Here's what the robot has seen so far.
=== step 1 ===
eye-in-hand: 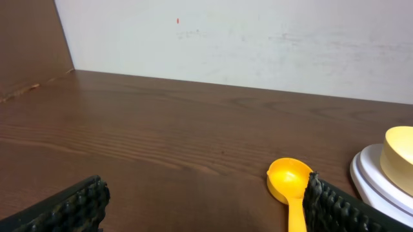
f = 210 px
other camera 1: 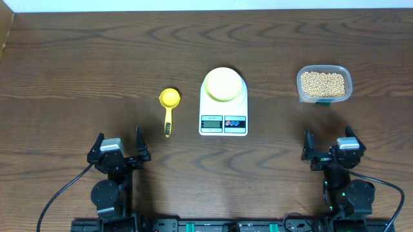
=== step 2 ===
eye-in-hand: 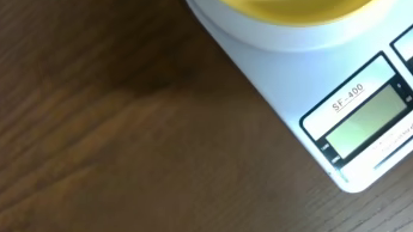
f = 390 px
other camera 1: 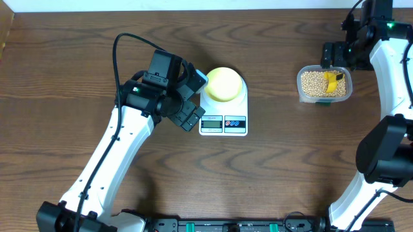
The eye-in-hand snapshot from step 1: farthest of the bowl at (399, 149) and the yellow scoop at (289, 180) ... the yellow scoop
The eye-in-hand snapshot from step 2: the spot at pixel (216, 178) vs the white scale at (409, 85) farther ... the spot at pixel (216, 178)
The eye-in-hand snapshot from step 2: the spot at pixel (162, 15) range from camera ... 28.2 cm
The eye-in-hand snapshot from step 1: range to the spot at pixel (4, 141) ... 35.9 cm
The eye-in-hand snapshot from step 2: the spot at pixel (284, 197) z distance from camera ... 26.0 cm
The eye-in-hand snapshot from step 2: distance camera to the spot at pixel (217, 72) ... 27.2 cm
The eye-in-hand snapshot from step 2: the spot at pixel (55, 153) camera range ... 29.6 cm
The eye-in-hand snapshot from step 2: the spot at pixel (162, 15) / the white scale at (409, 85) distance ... 17.1 cm
